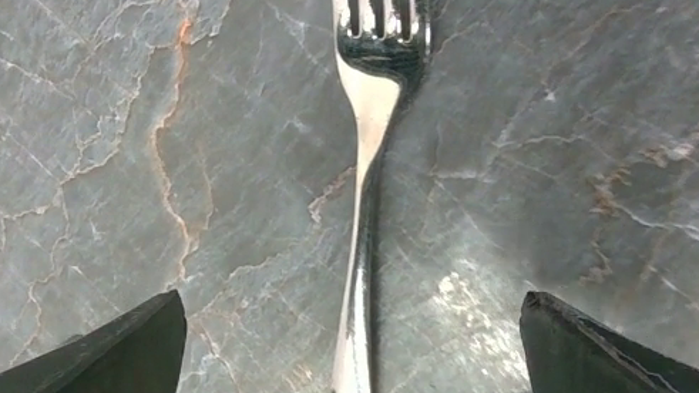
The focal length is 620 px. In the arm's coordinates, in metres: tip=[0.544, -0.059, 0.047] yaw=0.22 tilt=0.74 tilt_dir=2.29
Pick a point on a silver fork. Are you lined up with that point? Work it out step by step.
Silver fork: pixel (380, 32)
Going straight down, the gripper lands at: (397, 269)
Offset right in the picture ≈ -0.005 m
Offset up in the picture ≈ 0.066 m
Picture right, in the arm's axes = (cos(yaw), sin(yaw)) = (cos(0.22), sin(0.22)) = (0.976, 0.218)
Picture up, in the arm's axes = (-sin(yaw), cos(yaw)) = (-0.218, 0.976)
Move = offset right · picture right + offset up · picture up = -0.005 · (0.976, 0.218) + 0.066 · (-0.218, 0.976) = (-0.019, 0.063) m
New position = tip + move = (0.544, -0.059) + (-0.019, 0.063) = (0.525, 0.004) m
Length of the move = √((-0.019)² + 0.063²) = 0.066 m
Lined up (within 0.02 m)? 0.066 ≥ 0.02, so no
